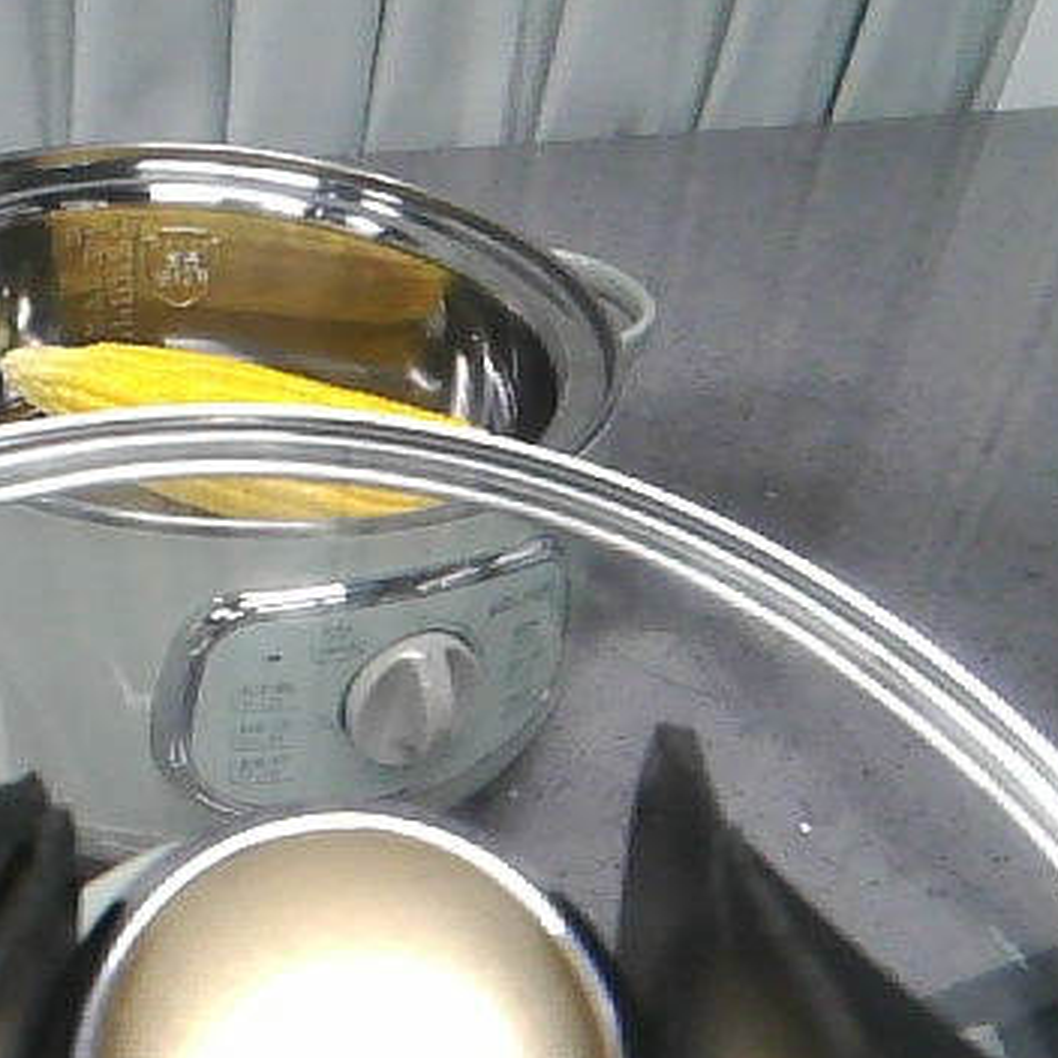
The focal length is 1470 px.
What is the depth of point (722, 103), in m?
1.037
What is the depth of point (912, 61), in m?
1.100
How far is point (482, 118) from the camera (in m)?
0.959
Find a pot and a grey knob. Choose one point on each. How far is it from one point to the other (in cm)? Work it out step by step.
Pot: pixel (253, 665), depth ≈ 35.5 cm
Grey knob: pixel (410, 698), depth ≈ 36.9 cm
Difference in the image plane ≈ 3.9 cm
Depth difference = 36.9 − 35.5 = 1.4 cm
Distance = √(difference in the image plane² + depth difference²) = √(3.9² + 1.4²) = 4.1 cm
